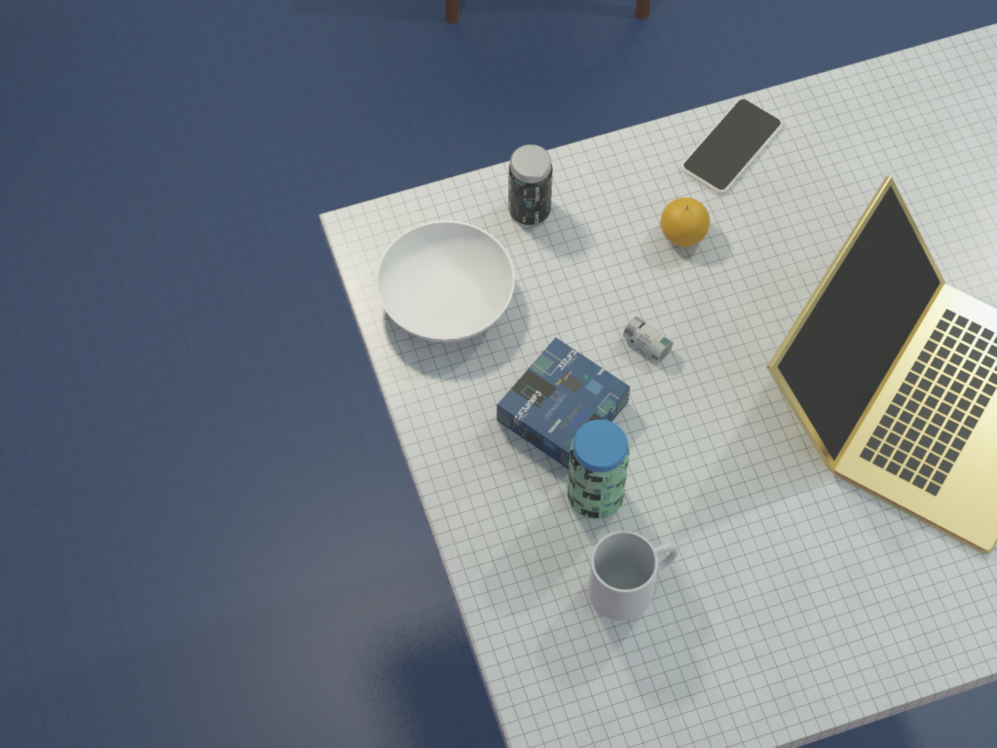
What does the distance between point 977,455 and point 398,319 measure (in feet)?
2.573

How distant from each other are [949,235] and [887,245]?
20.1 centimetres

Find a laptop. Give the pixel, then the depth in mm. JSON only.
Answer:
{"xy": [899, 377], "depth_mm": 2792}

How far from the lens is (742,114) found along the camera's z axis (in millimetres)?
3003

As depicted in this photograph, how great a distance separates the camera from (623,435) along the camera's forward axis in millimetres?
2595

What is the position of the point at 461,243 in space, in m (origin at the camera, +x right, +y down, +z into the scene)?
(-0.052, -0.180, 2.880)

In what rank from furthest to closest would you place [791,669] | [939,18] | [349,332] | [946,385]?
[939,18], [349,332], [946,385], [791,669]

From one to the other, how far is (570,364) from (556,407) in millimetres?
67

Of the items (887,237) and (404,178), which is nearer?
(887,237)

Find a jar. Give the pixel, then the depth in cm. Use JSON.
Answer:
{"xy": [598, 469], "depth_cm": 257.9}

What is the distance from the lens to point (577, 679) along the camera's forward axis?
2600 mm

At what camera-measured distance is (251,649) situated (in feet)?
11.621

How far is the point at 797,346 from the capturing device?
2.637m

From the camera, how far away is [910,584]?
2.661 metres

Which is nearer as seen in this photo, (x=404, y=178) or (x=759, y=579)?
(x=759, y=579)

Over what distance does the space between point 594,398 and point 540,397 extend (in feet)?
0.230

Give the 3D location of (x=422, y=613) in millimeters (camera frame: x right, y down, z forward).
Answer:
(-130, 408, 3574)

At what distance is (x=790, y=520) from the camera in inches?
106.47

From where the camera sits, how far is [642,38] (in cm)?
416.3
